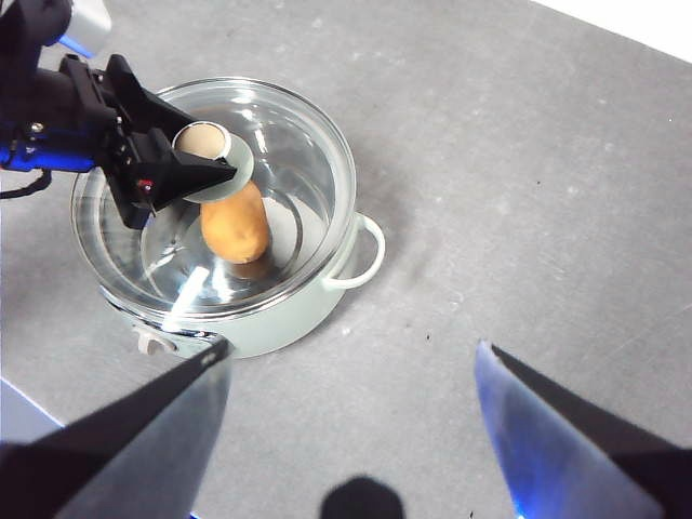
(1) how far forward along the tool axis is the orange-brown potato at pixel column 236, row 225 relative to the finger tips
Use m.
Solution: 0.310 m
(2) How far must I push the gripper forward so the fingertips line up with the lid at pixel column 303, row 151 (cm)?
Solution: 36.4 cm
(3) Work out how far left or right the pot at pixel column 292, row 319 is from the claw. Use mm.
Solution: Left: 53 mm
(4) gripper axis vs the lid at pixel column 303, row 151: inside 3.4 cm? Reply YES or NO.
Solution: NO
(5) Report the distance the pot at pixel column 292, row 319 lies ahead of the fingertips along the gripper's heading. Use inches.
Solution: 10.2 in
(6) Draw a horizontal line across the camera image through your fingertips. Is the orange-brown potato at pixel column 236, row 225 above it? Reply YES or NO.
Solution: YES
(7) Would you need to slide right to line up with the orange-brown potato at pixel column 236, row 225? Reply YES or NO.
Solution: NO
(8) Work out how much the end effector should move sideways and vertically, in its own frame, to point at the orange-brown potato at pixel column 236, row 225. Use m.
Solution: Left: 0.107 m, then down: 0.061 m
